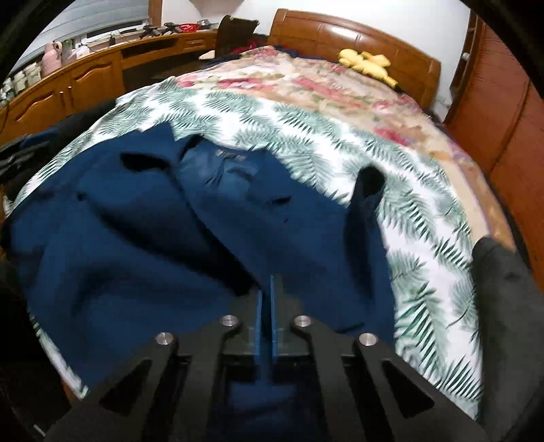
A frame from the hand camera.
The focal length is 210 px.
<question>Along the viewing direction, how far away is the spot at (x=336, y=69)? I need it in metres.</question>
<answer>1.016 m</answer>
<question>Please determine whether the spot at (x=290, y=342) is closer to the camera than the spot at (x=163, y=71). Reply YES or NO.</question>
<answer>YES</answer>
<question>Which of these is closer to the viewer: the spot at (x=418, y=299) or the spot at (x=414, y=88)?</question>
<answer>the spot at (x=418, y=299)</answer>
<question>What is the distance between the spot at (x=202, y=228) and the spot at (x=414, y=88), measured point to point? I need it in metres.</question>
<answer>1.824 m</answer>
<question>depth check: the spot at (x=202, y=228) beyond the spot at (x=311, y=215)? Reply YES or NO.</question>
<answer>NO</answer>
